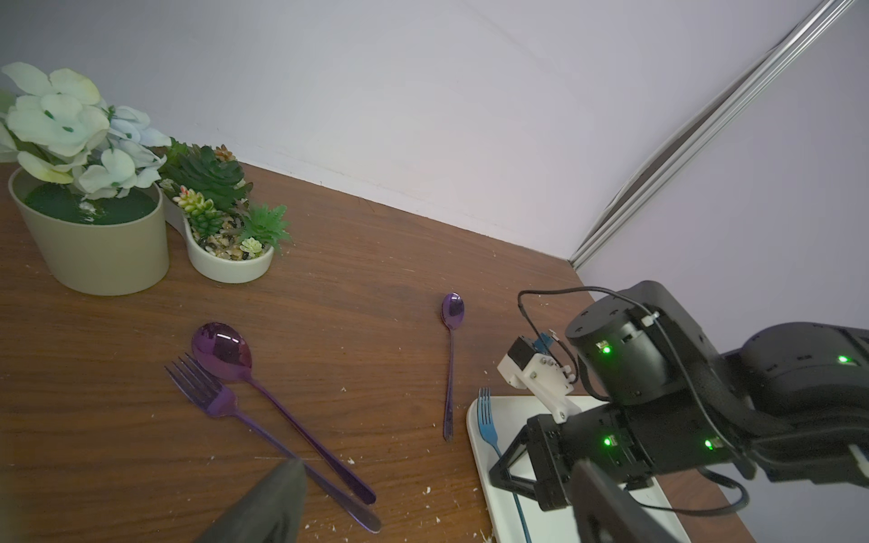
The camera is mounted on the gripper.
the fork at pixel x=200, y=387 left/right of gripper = left
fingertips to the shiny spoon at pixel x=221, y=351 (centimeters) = 27
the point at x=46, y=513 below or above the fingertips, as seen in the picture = below
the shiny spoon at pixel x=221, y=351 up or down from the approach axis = down
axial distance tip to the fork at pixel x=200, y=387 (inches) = 6
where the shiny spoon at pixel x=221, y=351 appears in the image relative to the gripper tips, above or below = above
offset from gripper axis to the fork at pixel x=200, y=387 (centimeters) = left: 21, then down: 10
